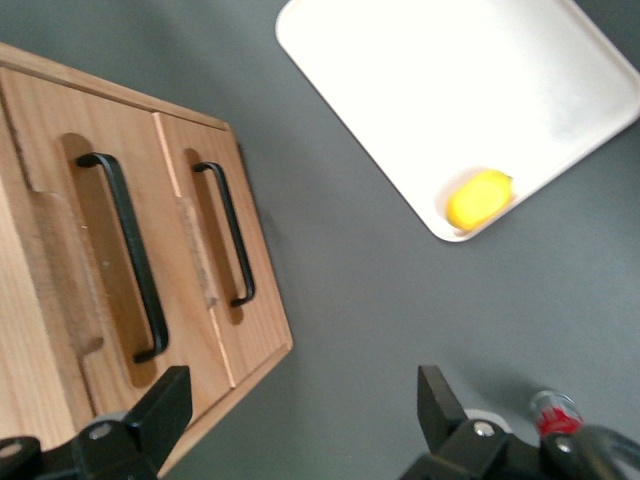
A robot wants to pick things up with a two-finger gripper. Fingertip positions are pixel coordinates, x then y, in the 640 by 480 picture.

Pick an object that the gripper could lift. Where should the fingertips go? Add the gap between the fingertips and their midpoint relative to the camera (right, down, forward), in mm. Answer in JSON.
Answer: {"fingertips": [[446, 187], [495, 226]], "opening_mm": 75, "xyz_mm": [177, -41, 466]}

